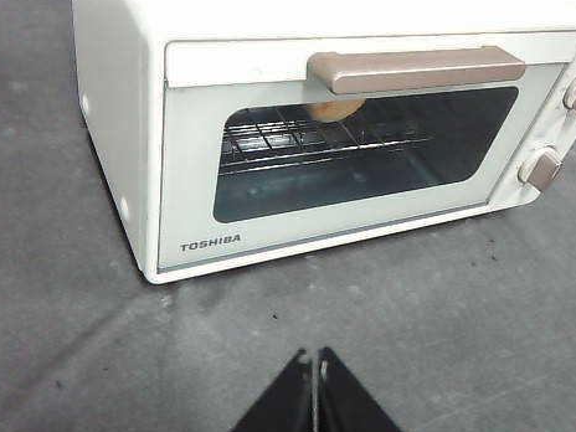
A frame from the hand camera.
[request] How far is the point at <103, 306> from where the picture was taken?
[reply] Around 38 cm.
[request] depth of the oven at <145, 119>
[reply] Around 29 cm.
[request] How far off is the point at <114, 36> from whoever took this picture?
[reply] Around 32 cm.
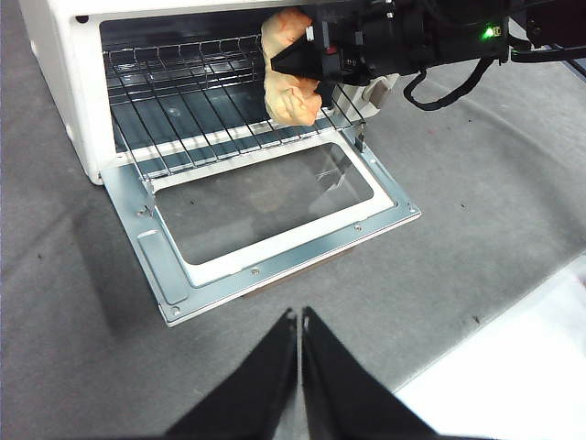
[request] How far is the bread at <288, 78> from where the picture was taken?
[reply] Around 37 cm.
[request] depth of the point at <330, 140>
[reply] Around 53 cm.
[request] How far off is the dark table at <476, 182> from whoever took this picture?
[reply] Around 58 cm.
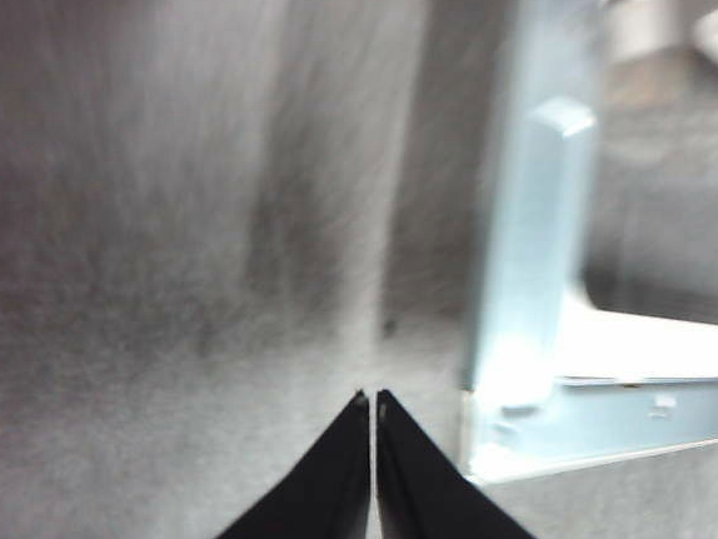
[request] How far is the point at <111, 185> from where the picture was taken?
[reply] Around 12 cm.
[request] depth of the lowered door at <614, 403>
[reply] Around 16 cm.
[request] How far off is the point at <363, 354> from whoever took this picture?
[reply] Around 16 cm.
